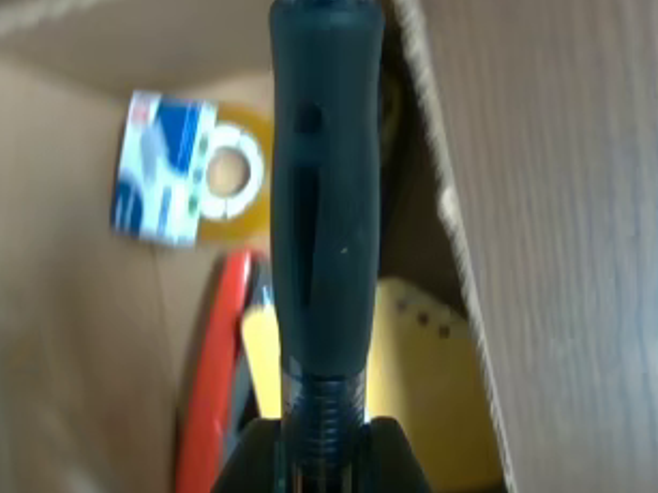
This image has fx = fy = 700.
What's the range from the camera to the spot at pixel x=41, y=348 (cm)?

21.6

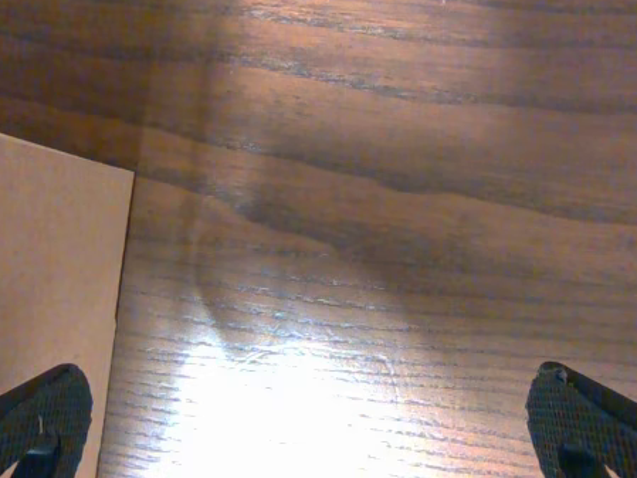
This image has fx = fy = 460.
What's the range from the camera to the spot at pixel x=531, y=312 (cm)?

13.3

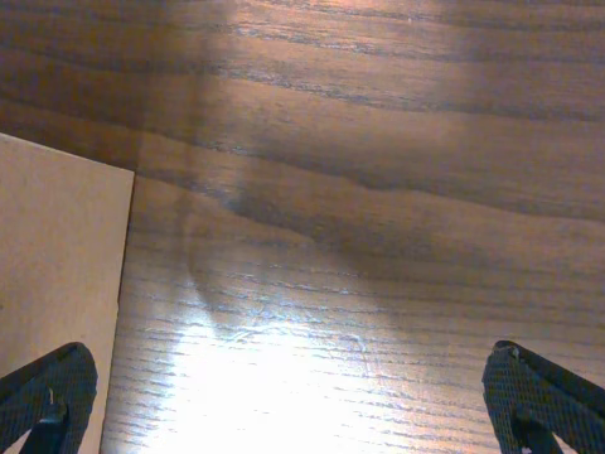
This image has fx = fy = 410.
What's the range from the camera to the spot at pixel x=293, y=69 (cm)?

13.6

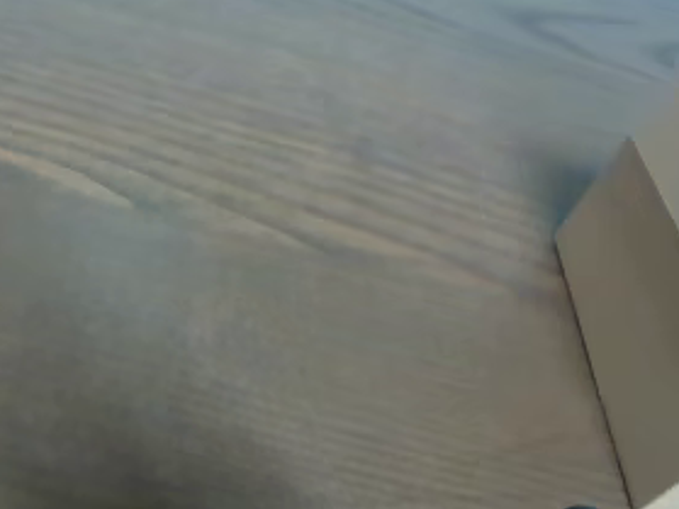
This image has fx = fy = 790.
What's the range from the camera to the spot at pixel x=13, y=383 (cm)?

23.5

